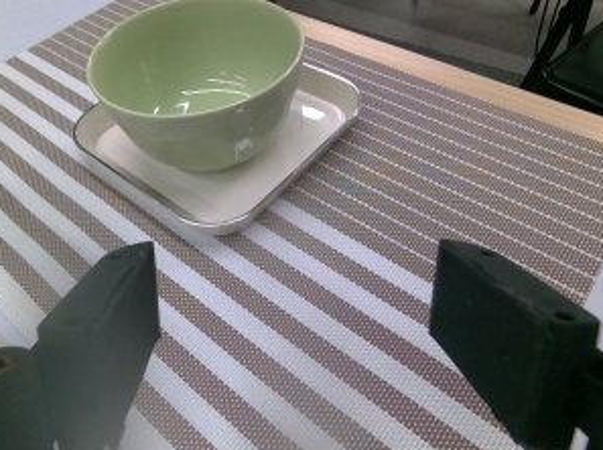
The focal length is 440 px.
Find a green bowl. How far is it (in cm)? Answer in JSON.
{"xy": [193, 65], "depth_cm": 29.4}
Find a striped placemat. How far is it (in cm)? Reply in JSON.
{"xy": [307, 392], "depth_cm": 19.5}
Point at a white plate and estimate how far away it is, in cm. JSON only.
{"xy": [208, 201], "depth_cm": 26.2}
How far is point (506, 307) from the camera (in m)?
0.076
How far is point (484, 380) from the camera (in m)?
0.083
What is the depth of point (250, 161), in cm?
27.7
